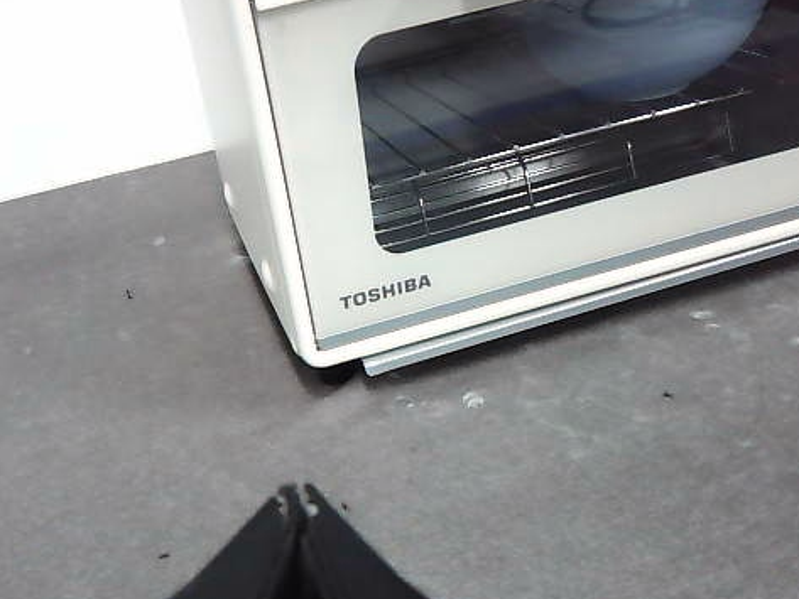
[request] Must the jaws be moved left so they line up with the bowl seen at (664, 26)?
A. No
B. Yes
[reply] A.
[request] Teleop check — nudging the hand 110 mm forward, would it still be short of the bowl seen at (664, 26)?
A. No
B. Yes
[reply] B.
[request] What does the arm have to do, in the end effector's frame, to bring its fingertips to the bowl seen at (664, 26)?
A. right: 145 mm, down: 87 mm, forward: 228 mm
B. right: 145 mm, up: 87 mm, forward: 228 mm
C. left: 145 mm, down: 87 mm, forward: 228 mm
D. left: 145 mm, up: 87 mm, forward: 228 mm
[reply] B.
